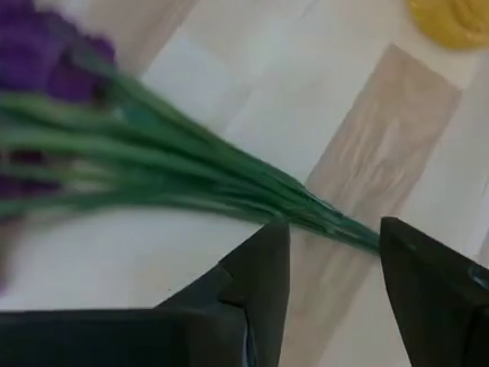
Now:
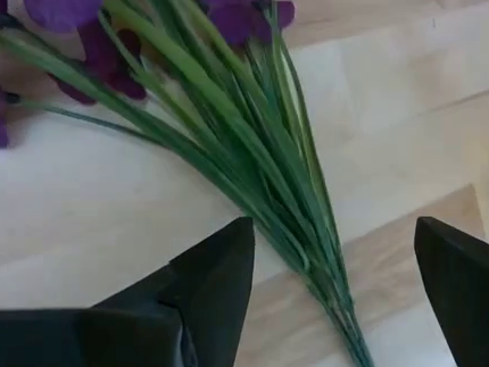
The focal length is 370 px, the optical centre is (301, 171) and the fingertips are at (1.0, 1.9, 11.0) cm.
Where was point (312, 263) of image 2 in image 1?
[287, 211]
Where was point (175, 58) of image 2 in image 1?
[64, 146]
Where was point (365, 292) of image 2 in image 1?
[360, 201]
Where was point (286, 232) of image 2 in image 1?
[248, 203]
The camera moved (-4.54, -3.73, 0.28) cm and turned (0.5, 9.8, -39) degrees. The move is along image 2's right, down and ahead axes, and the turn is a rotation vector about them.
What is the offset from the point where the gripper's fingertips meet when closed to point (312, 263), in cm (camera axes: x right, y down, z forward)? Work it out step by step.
Match in image 1: (287, 211)
Lens distortion: small
Without the rotation = (287, 211) rotated by (-0.5, -9.8, 39) degrees = (203, 176)
Shift in x = 203 - 312 = -109 px
Pixels from centre = 203 - 301 = -98 px
Depth = (focal length × move right - pixels from centre × move ahead) / shift = (370 × (-4.54) - (-98) × 0.28) / (-109) = (-1679.8 - (-27.44)) / (-109) = -1652.36 / (-109) = 15.2 cm
Right of the camera = (x - centre x) × depth / focal length = (312 - 301) × 15.2 / 370 = 0.5 cm
Down from the camera = (y - centre y) × depth / focal length = (263 - 171) × 15.2 / 370 = 3.8 cm
Offset = (right, down, depth) - fingertips = (0.5, 3.8, 15.2) - (1.0, 1.9, 11.0) = (-0.5, 1.9, 4.2) cm
Between the fingers? no
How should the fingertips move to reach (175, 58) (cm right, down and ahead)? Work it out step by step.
Match in image 1: (64, 146)
Lens distortion: small
Without the rotation = (64, 146) rotated by (-0.5, -9.8, 39) degrees = (49, -37)
Shift in x = 49 - 175 = -126 px
Pixels from centre = 49 - 301 = -252 px
Depth = (focal length × move right - pixels from centre × move ahead) / shift = (370 × (-4.54) - (-252) × 0.28) / (-126) = (-1679.8 - (-70.56)) / (-126) = -1609.24 / (-126) = 12.8 cm
Right of the camera = (x - centre x) × depth / focal length = (175 - 301) × 12.8 / 370 = -4.4 cm
Down from the camera = (y - centre y) × depth / focal length = (58 - 171) × 12.8 / 370 = -3.9 cm
Offset = (right, down, depth) - fingertips = (-4.4, -3.9, 12.8) - (1.0, 1.9, 11.0) = (-5.4, -5.8, 1.8) cm
Between the fingers? no
